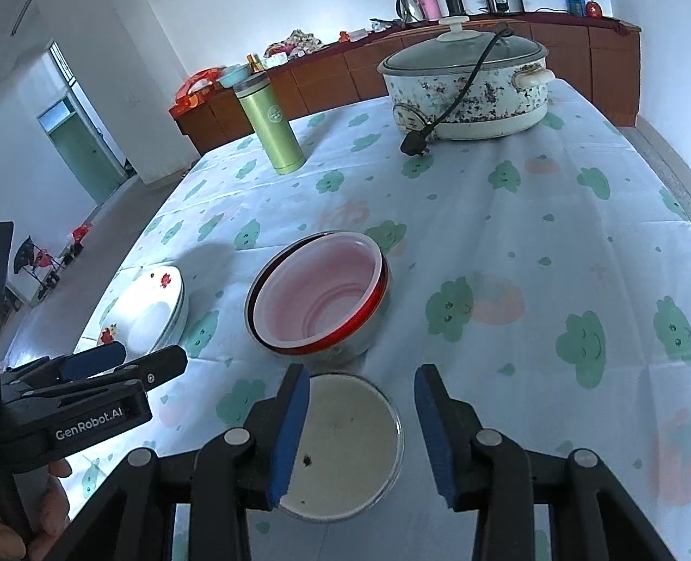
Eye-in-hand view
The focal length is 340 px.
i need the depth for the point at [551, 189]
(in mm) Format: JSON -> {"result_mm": 334}
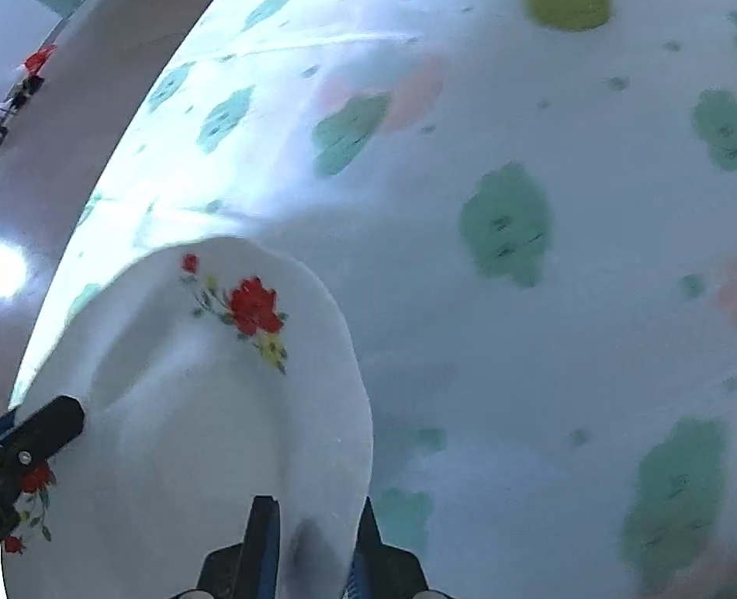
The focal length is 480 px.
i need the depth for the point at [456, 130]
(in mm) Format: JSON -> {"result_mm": 254}
